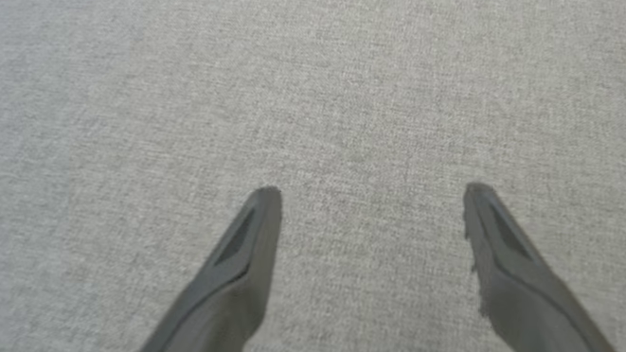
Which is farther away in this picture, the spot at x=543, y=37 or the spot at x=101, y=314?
the spot at x=543, y=37

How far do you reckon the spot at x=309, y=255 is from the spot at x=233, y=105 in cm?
approximately 6.5 cm

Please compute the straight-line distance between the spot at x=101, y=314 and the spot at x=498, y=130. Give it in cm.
approximately 13.4 cm

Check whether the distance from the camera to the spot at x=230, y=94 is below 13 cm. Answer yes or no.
no

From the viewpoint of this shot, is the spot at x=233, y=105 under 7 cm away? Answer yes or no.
no

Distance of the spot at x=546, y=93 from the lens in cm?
approximately 16.2 cm

